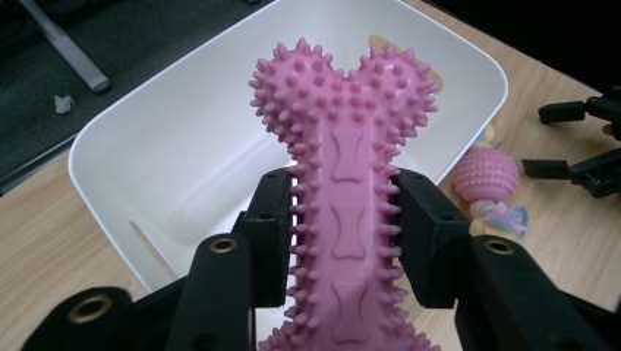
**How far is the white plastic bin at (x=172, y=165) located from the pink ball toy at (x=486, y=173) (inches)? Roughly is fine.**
11 in

